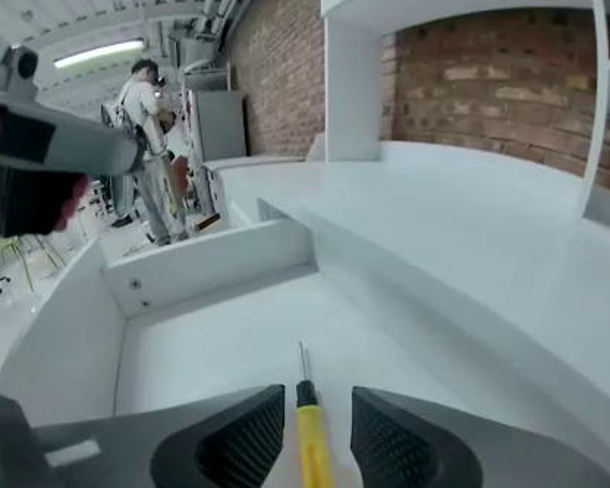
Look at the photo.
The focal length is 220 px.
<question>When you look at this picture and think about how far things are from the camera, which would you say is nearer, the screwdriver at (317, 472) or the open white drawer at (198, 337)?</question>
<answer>screwdriver</answer>
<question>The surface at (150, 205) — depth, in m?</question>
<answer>1.704</answer>
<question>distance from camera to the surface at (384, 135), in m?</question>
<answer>0.910</answer>
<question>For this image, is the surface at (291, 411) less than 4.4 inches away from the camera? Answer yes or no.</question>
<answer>no</answer>
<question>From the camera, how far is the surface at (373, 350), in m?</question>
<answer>0.203</answer>
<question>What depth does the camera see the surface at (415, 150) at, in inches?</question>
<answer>27.6</answer>
